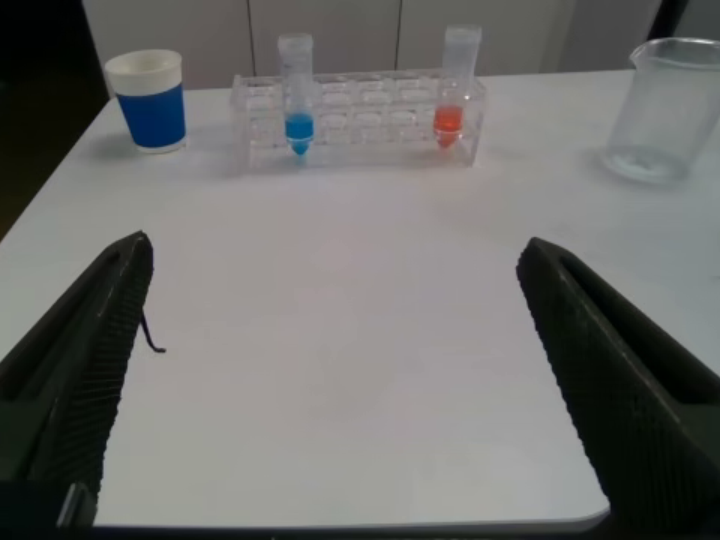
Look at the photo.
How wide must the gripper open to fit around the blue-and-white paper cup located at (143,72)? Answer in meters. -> 0.062 m.
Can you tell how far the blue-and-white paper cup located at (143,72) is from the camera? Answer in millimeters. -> 469 mm.
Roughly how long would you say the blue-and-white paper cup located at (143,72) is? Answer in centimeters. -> 10.5 cm.
